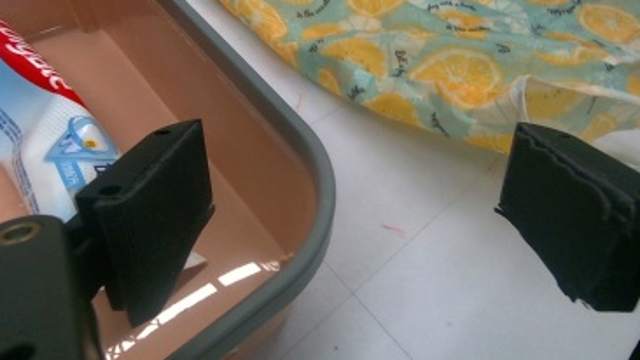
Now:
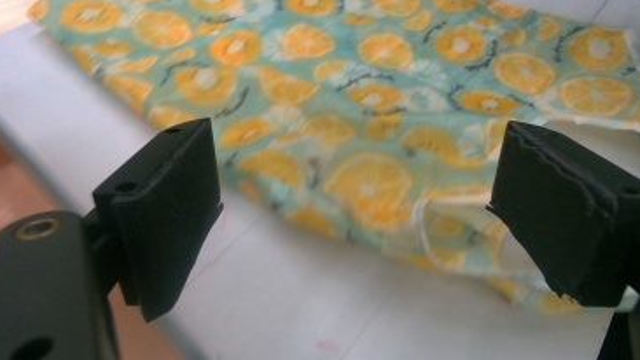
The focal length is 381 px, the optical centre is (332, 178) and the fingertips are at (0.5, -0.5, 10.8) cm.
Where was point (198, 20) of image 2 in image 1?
out of view
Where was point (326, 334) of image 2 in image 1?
[392, 219]
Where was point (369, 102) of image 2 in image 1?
[451, 22]
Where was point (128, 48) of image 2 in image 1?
out of view
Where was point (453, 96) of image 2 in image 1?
[535, 32]
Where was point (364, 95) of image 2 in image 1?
[445, 18]
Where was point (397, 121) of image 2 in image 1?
[482, 36]
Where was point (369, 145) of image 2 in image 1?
[460, 42]
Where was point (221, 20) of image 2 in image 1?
out of view
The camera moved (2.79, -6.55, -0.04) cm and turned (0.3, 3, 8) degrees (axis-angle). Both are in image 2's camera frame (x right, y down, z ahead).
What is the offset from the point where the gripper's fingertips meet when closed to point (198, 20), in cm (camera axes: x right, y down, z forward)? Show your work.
Match in image 1: out of view, so can't triangulate
Depth by eye ≈ 31.4 cm
Right of the camera ≈ -11.1 cm
Down from the camera ≈ -13.2 cm
From the fingertips = (right, down, depth) - fingertips = (-11.1, -13.2, 31.4) - (0.5, -0.5, 10.8) = (-11.6, -12.7, 20.6) cm
Would the fingertips close on that exact spot? no
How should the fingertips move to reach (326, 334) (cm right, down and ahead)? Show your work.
Match in image 1: (392, 219)
Lens distortion: small
With the camera's turn undone = (392, 219) rotated by (-0.3, -3, -8) degrees = (377, 213)
Shift in y = 213 - 334 = -121 px
Pixels from centre = 213 - 178 = 35 px
Depth = (focal length * move down - pixels from centre * move ahead) / shift = (381 * (-6.55) - 35 * (-0.04)) / (-121) = (-2495.55 - (-1.4)) / (-121) = -2494.15 / (-121) = 20.6 cm
Right of the camera = (x - centre x) * depth / focal length = (326 - 332) * 20.6 / 381 = -0.3 cm
Down from the camera = (y - centre y) * depth / focal length = (334 - 178) * 20.6 / 381 = 8.4 cm
From the fingertips = (right, down, depth) - fingertips = (-0.3, 8.4, 20.6) - (0.5, -0.5, 10.8) = (-0.8, 8.9, 9.8) cm
Would the fingertips close on that exact spot? no
